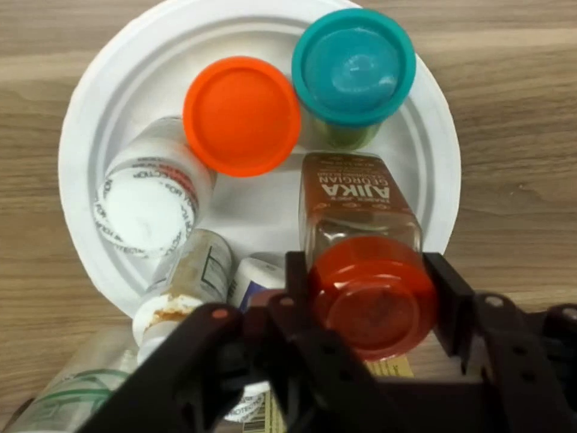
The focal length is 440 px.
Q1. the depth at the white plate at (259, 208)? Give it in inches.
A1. Around 10.4 inches.

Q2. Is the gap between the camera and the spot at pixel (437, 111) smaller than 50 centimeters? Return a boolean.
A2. True

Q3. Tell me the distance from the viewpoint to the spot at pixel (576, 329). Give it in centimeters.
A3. That's 11.2 centimeters.

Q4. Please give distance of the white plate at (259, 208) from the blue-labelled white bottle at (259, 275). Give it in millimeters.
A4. That's roughly 40 millimeters.

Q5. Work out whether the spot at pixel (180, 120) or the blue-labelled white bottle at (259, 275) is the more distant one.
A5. I think the blue-labelled white bottle at (259, 275).

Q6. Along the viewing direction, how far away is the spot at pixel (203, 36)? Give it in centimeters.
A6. Its depth is about 20.8 centimeters.

